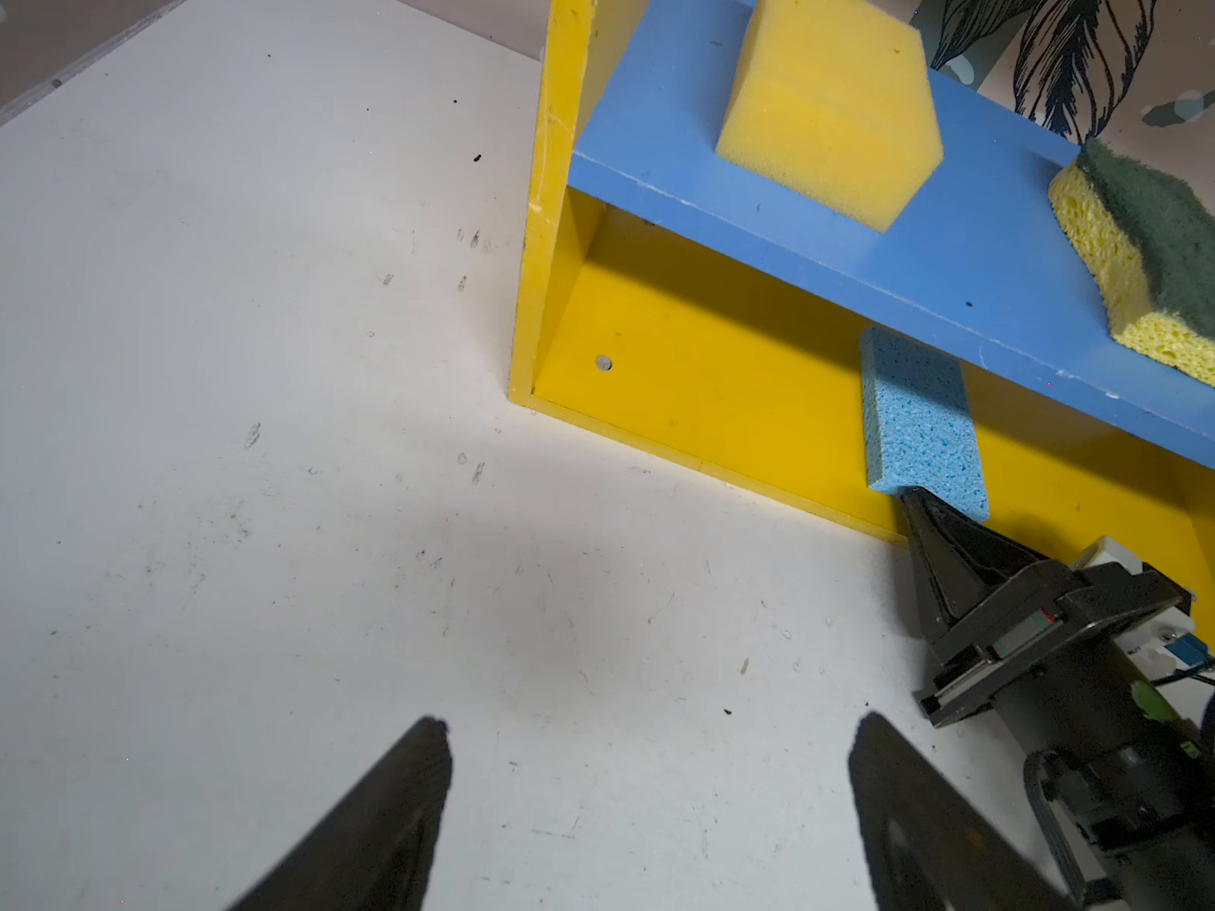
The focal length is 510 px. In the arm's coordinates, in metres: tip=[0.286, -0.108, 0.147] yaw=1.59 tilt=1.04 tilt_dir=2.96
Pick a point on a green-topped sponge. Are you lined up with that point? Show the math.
Green-topped sponge: pixel (1194, 308)
Where the gripper would land if lowered vertically: (541, 757)
Error right in the image ≈ 0.204 m
Error up in the image ≈ 0.132 m
Image right, in the arm's axes = (cos(yaw), sin(yaw)) = (cos(1.59), sin(1.59)) = (-0.019, 1.000)
Image up, in the arm's axes = (-sin(yaw), cos(yaw)) = (-1.000, -0.019)
Move = error right × image right + error up × image up = 0.204 × (-0.019, 1.000) + 0.132 × (-1.000, -0.019) = (-0.136, 0.201) m
Goal = tip + move = (0.286, -0.108) + (-0.136, 0.201) = (0.150, 0.093) m
Distance to move = √((-0.136)² + 0.201²) = 0.243 m
Lined up (within 0.02 m)? 0.243 ≥ 0.02, so no
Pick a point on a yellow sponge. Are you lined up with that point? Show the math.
Yellow sponge: pixel (829, 127)
Where the gripper would land if lowered vertically: (541, 757)
Error right in the image ≈ 0.054 m
Error up in the image ≈ 0.166 m
Image right, in the arm's axes = (cos(yaw), sin(yaw)) = (cos(1.59), sin(1.59)) = (-0.019, 1.000)
Image up, in the arm's axes = (-sin(yaw), cos(yaw)) = (-1.000, -0.019)
Move = error right × image right + error up × image up = 0.054 × (-0.019, 1.000) + 0.166 × (-1.000, -0.019) = (-0.167, 0.051) m
Goal = tip + move = (0.286, -0.108) + (-0.167, 0.051) = (0.119, -0.057) m
Distance to move = √((-0.167)² + 0.051²) = 0.175 m
Lined up (within 0.02 m)? 0.175 ≥ 0.02, so no
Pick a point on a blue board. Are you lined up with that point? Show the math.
Blue board: pixel (971, 276)
Where the gripper would land if lowered vertically: (541, 757)
Error right in the image ≈ 0.130 m
Error up in the image ≈ 0.149 m
Image right, in the arm's axes = (cos(yaw), sin(yaw)) = (cos(1.59), sin(1.59)) = (-0.019, 1.000)
Image up, in the arm's axes = (-sin(yaw), cos(yaw)) = (-1.000, -0.019)
Move = error right × image right + error up × image up = 0.130 × (-0.019, 1.000) + 0.149 × (-1.000, -0.019) = (-0.151, 0.127) m
Goal = tip + move = (0.286, -0.108) + (-0.151, 0.127) = (0.135, 0.019) m
Distance to move = √((-0.151)² + 0.127²) = 0.197 m
Lined up (within 0.02 m)? 0.197 ≥ 0.02, so no
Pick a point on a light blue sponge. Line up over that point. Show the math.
Light blue sponge: pixel (920, 441)
Where the gripper would land if lowered vertically: (541, 757)
Error right in the image ≈ 0.215 m
Error up in the image ≈ 0.161 m
Image right, in the arm's axes = (cos(yaw), sin(yaw)) = (cos(1.59), sin(1.59)) = (-0.019, 1.000)
Image up, in the arm's axes = (-sin(yaw), cos(yaw)) = (-1.000, -0.019)
Move = error right × image right + error up × image up = 0.215 × (-0.019, 1.000) + 0.161 × (-1.000, -0.019) = (-0.165, 0.212) m
Goal = tip + move = (0.286, -0.108) + (-0.165, 0.212) = (0.121, 0.104) m
Distance to move = √((-0.165)² + 0.212²) = 0.269 m
Lined up before moving (within 0.02 m)? 0.269 ≥ 0.02, so no
